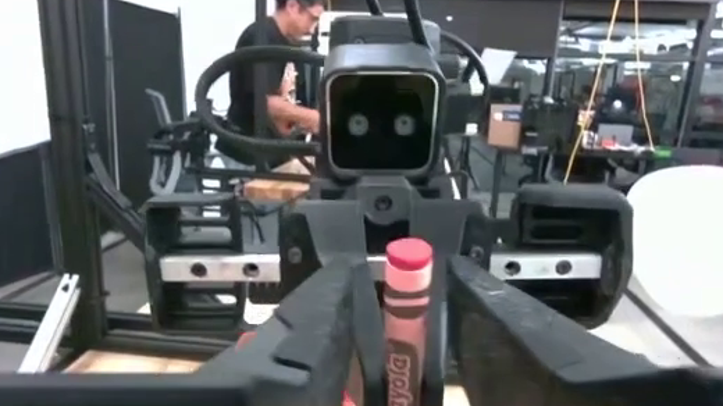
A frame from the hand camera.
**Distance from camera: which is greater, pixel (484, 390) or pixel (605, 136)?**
Farther: pixel (605, 136)

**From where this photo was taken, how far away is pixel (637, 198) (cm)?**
Roughly 38.2 cm.

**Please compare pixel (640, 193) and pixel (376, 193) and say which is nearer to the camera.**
Pixel (376, 193), it seems.

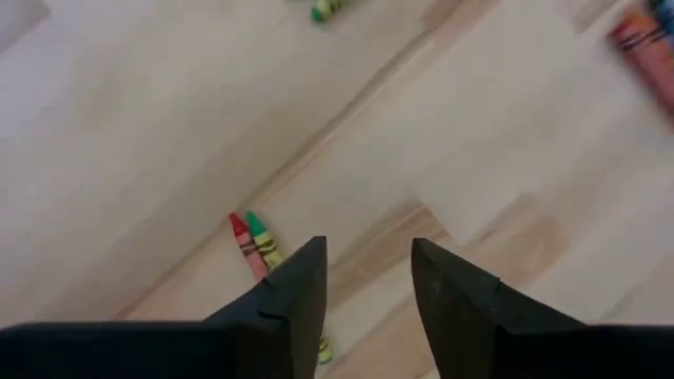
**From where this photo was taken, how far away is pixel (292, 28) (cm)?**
Roughly 18.1 cm.

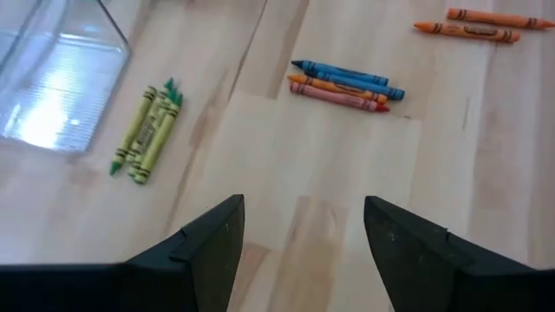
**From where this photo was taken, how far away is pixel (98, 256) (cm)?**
Roughly 23.5 cm.

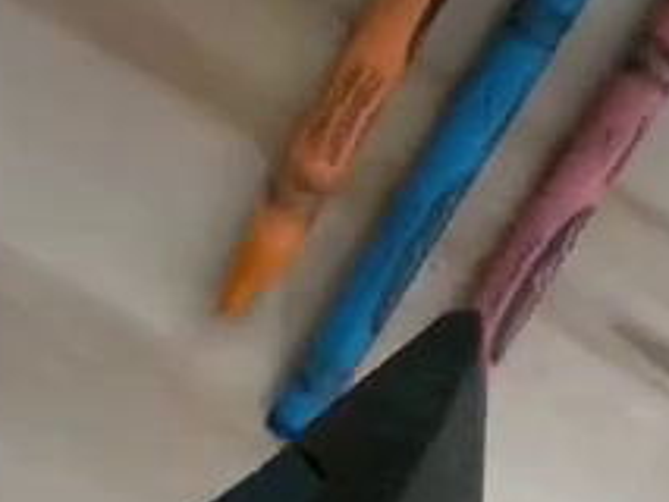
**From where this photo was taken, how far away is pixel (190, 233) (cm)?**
Roughly 15.6 cm.

